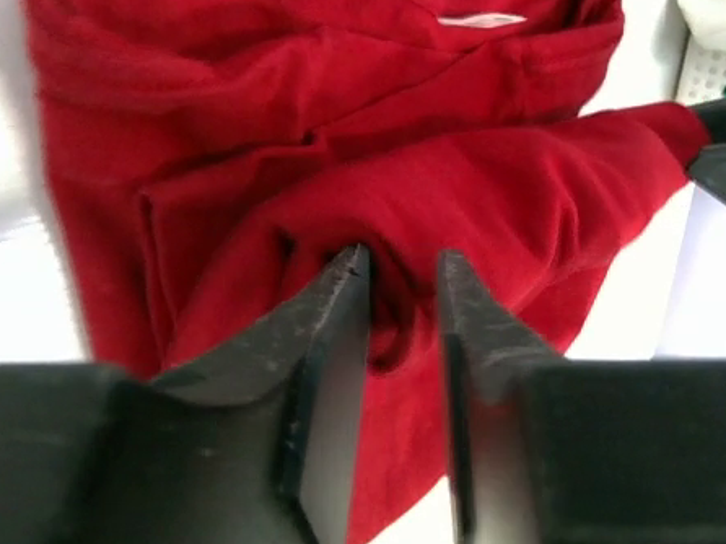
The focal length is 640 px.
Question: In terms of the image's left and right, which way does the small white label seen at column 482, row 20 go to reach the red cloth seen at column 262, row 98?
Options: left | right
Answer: left

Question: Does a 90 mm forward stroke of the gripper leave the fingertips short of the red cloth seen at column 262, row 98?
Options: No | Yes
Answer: No

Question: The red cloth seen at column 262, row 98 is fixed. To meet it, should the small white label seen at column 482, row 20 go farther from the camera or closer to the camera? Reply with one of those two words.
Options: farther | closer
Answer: closer

